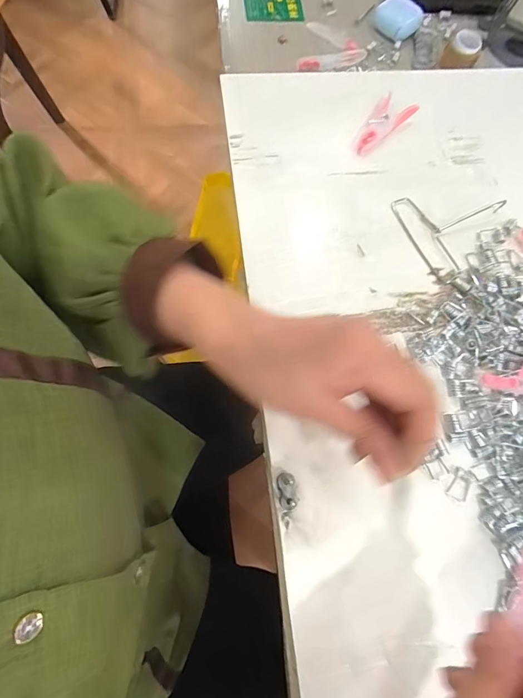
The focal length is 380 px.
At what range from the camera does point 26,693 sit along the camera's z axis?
0.154m

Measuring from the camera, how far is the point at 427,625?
0.247 metres

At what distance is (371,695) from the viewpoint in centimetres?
23.4

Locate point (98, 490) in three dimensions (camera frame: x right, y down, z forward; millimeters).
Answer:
(-87, 75, 201)

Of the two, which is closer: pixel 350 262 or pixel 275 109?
pixel 350 262

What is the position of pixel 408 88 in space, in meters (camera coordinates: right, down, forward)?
(0.148, -0.263, 0.384)

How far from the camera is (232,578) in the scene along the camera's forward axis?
1.881 feet

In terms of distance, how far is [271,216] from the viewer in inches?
13.27

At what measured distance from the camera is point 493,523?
0.868ft

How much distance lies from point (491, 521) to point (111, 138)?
156.4 centimetres

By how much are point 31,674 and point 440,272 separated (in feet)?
1.199

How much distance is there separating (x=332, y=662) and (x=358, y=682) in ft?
0.063

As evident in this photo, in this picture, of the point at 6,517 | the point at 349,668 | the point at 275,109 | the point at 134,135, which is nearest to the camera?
the point at 6,517

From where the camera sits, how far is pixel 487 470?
10.94 inches

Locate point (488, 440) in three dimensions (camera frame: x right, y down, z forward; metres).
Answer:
(0.169, 0.068, 0.282)

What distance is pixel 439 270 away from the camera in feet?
1.087

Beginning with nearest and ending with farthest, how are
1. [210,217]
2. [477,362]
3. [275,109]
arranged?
[477,362] → [275,109] → [210,217]

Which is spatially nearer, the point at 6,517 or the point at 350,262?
the point at 6,517

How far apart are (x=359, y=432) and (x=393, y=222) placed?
0.223m

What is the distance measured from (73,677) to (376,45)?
0.600 m

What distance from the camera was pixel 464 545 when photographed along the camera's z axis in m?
0.266

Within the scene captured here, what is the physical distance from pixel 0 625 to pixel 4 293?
0.149 metres

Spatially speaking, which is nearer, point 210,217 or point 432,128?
point 432,128
